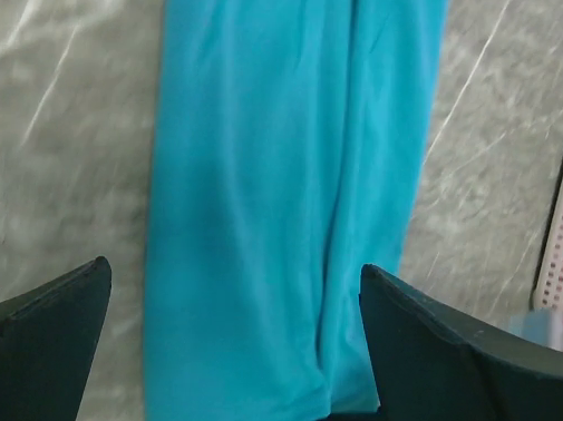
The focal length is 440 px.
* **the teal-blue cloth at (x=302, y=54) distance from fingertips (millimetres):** 165
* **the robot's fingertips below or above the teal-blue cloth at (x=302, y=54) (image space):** below
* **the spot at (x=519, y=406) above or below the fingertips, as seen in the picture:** below
